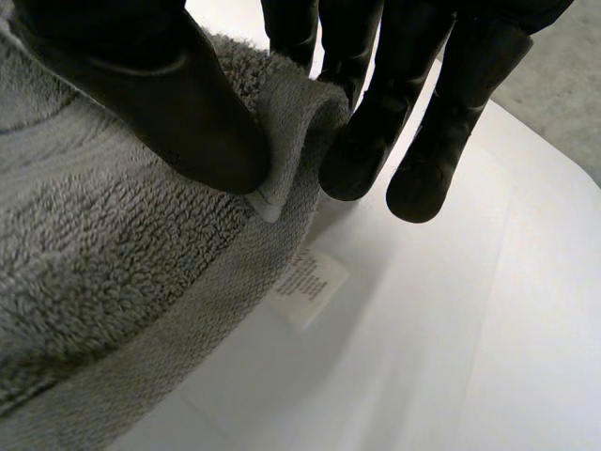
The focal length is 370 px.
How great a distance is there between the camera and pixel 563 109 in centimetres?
48.1

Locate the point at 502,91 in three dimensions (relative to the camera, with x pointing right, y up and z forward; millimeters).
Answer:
(283, 180, 505)

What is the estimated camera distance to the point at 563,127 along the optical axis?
1.612 feet

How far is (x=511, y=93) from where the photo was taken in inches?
19.76

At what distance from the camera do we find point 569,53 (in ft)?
1.477

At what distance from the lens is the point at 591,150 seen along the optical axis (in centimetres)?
48.9

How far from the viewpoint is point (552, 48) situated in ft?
1.498

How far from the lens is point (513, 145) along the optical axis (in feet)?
1.459

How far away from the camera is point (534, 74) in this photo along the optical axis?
1.570ft

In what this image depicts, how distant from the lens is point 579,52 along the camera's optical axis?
445 mm
